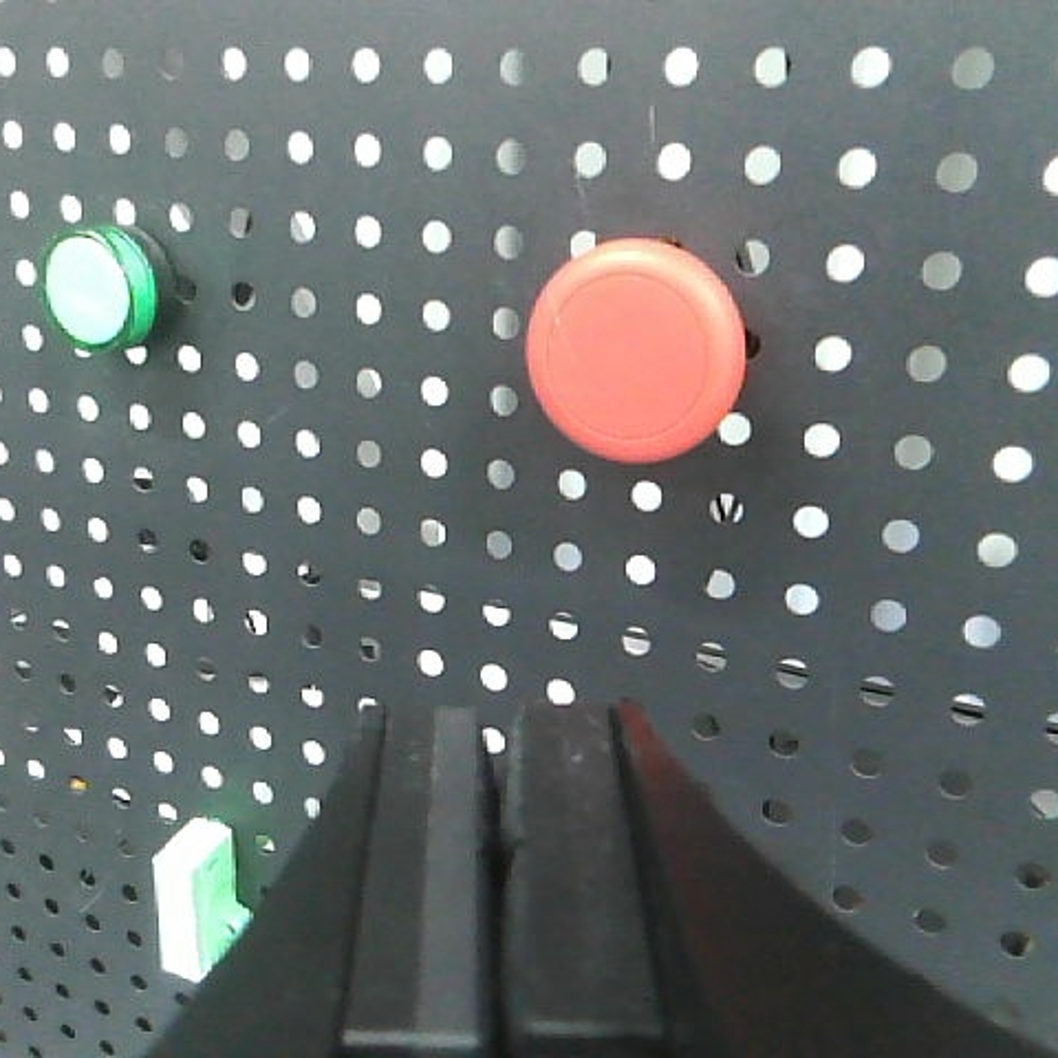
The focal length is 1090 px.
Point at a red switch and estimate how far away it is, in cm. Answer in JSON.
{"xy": [635, 347], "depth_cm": 19.4}
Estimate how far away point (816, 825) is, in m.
0.224
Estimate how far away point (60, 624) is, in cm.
30.3
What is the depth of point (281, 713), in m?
0.275
